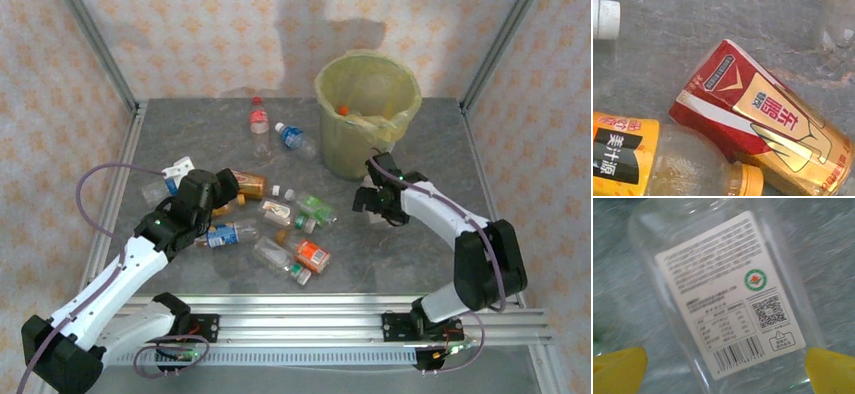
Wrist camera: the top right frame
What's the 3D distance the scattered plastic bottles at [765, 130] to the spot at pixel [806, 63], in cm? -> 14.0 centimetres.
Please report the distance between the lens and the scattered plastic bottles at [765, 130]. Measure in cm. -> 26.2 centimetres.
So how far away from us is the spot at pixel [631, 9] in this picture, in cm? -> 33.5 centimetres.
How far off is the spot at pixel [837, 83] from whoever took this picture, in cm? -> 37.9 centimetres.
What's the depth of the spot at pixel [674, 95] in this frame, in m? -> 0.319 metres.
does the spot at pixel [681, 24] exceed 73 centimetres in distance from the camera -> No.
